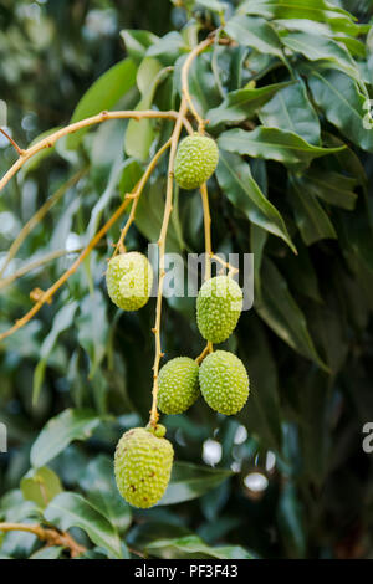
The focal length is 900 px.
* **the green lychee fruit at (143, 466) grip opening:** 2 centimetres
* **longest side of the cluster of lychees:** 15 centimetres
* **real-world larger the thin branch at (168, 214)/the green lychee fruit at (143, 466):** the thin branch
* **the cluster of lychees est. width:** 6 centimetres
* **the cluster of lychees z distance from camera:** 36 centimetres
